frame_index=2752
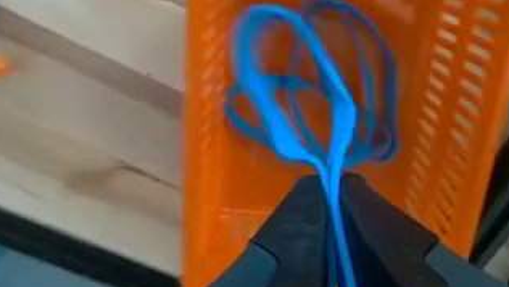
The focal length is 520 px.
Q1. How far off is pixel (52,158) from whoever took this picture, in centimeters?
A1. 25.4

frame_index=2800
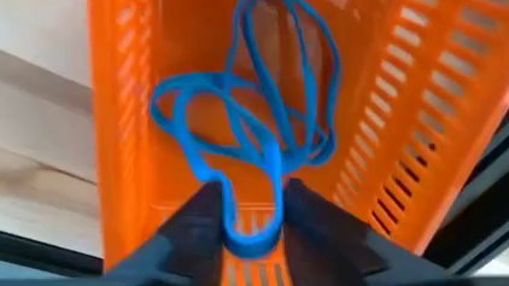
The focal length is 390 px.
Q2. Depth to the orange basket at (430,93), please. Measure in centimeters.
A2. 13.8

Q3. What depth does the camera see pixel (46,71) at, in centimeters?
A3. 14.2

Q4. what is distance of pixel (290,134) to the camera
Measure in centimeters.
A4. 16.8

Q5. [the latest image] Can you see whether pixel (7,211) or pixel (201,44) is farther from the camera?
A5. pixel (7,211)

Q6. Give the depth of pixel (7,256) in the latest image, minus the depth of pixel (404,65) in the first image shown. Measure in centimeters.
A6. -3.6

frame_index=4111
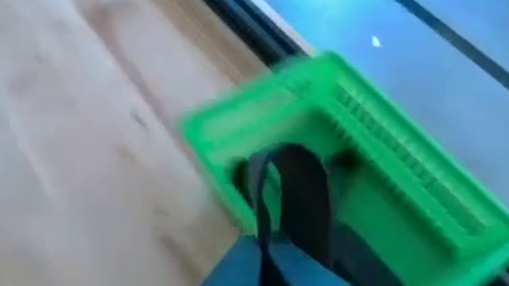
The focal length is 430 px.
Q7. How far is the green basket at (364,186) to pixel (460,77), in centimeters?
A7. 148.4

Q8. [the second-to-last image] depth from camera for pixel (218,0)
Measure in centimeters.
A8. 13.7

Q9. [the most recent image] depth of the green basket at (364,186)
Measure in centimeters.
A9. 27.8

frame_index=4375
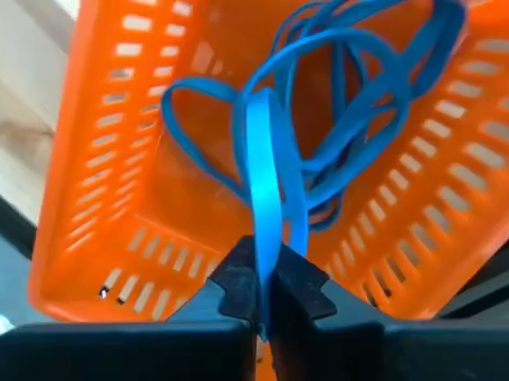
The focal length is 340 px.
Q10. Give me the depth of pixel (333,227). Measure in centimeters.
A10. 14.8

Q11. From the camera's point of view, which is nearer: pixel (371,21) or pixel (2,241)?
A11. pixel (371,21)

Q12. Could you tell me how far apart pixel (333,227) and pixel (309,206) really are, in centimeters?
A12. 2.3

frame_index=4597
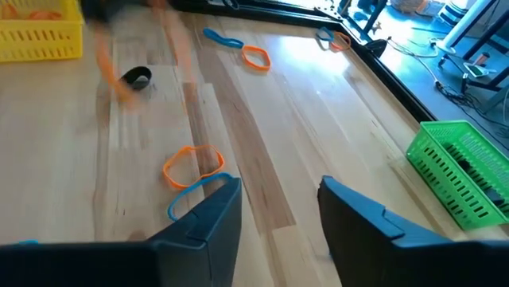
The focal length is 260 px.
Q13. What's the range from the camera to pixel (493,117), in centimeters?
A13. 253.7

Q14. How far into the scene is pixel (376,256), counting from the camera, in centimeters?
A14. 6.2

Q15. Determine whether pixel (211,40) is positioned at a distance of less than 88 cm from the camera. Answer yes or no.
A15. Yes

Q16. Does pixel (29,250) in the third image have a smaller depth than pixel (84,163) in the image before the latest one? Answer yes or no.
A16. No

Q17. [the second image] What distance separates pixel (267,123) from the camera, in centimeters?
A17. 16.9

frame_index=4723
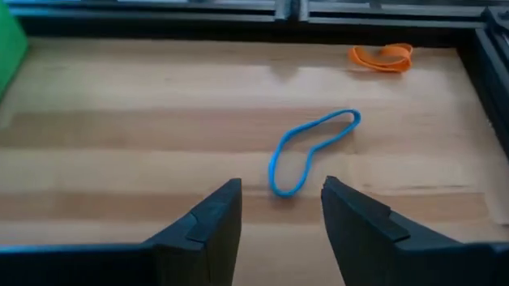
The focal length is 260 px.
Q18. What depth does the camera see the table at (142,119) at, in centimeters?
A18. 17.8

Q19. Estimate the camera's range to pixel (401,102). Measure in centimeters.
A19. 18.7

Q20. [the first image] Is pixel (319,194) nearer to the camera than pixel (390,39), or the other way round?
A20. pixel (319,194)

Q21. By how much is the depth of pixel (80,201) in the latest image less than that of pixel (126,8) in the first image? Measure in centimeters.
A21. 7.0

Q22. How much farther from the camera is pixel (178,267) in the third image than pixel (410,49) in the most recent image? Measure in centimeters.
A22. 4.6

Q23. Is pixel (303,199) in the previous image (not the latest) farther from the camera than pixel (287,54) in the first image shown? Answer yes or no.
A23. Yes

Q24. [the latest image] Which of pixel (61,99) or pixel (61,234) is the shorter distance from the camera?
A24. pixel (61,234)

